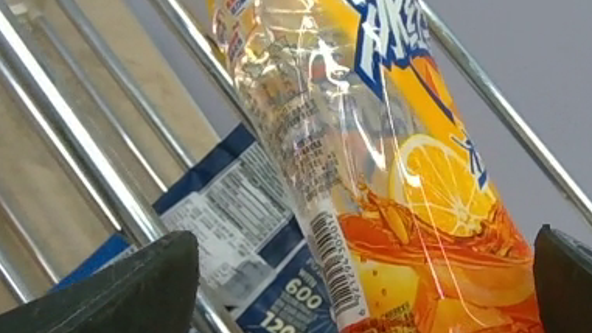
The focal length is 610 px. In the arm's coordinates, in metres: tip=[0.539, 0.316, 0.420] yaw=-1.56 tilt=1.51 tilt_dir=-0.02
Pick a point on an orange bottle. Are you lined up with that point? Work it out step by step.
Orange bottle: pixel (389, 237)
Going straight down, the gripper lands at: (352, 251)
Offset right in the picture ≈ 0.006 m
Offset up in the picture ≈ 0.002 m
Picture right, in the arm's axes = (cos(yaw), sin(yaw)) = (cos(-1.56), sin(-1.56)) = (0.011, -1.000)
Picture up, in the arm's axes = (-sin(yaw), cos(yaw)) = (1.000, 0.011)
Move = offset right × picture right + offset up × picture up = 0.006 × (0.011, -1.000) + 0.002 × (1.000, 0.011) = (0.002, -0.006) m
Target = tip + move = (0.539, 0.316) + (0.002, -0.006) = (0.541, 0.310) m
Distance to move = √(0.002² + (-0.006)²) = 0.006 m
Lined up (within 0.02 m)? 0.006 < 0.02, so yes
